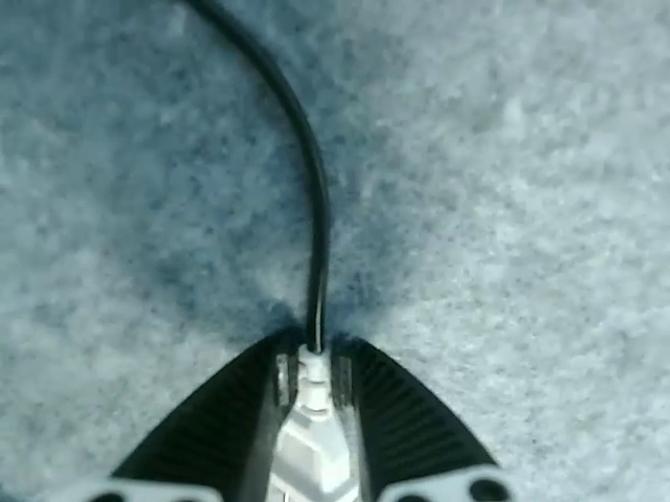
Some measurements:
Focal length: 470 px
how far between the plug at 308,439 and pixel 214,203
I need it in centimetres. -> 6.4 centimetres
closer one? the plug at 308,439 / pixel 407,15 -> pixel 407,15
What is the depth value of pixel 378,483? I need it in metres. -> 0.080 metres
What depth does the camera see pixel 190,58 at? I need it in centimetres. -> 9.4 centimetres
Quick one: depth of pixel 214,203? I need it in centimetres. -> 10.5 centimetres
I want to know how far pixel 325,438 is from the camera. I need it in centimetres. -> 12.2 centimetres
